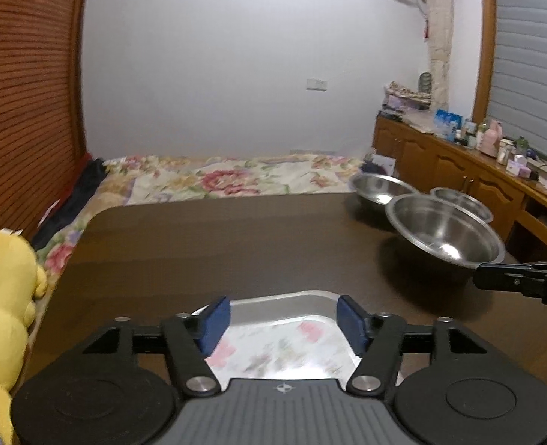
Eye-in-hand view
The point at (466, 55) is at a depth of five feet.
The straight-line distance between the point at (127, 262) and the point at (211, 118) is six feet.
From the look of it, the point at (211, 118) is seven feet from the camera.
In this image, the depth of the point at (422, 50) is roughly six feet.
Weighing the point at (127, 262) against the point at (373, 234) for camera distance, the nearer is the point at (127, 262).
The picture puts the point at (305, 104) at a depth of seven feet.
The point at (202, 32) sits five feet from the camera.
